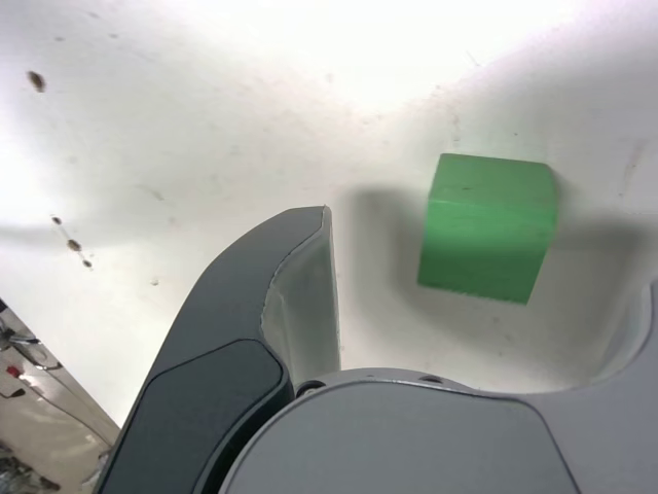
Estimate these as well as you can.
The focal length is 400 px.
Planning a pinch grasp on the green cube at (x=488, y=225): how wide is it?
A. 2.5 in
B. 1.6 in
-> B. 1.6 in
